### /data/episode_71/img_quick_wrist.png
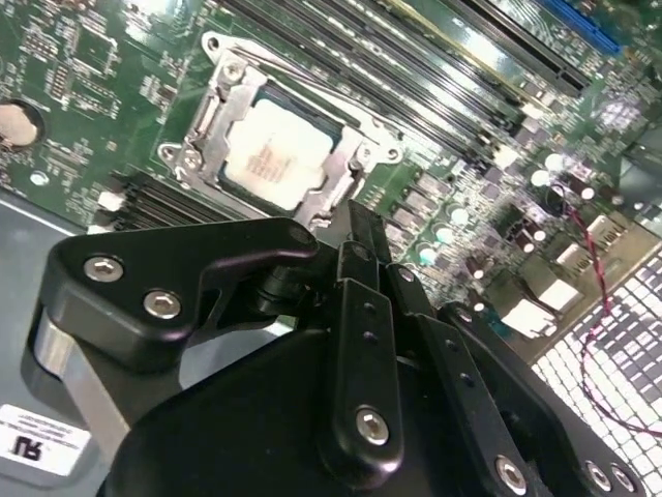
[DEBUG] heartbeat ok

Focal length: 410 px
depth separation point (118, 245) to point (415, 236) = 14.4 centimetres
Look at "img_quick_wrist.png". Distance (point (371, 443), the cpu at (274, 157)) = 15.5 centimetres
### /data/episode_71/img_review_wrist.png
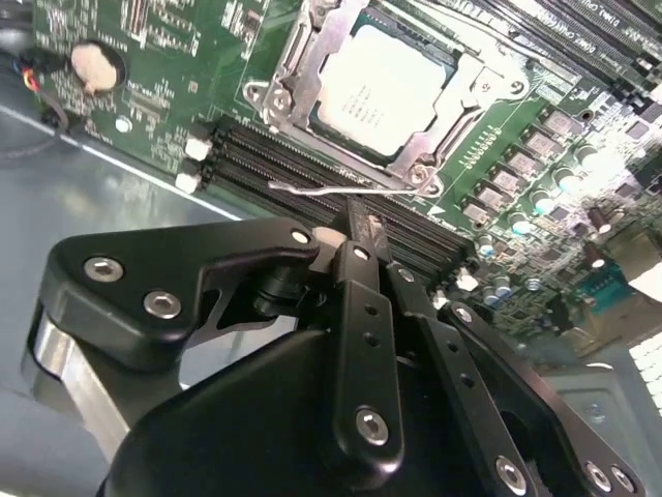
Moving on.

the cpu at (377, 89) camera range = 16.5 centimetres
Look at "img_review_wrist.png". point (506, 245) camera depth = 21.5 centimetres
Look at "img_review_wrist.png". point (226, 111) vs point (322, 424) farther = Point (226, 111)
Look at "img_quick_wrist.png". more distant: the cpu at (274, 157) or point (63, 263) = The cpu at (274, 157)
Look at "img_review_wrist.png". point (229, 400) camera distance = 6.4 centimetres
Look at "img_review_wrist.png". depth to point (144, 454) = 5.2 centimetres
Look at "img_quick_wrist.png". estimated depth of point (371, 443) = 6.0 centimetres
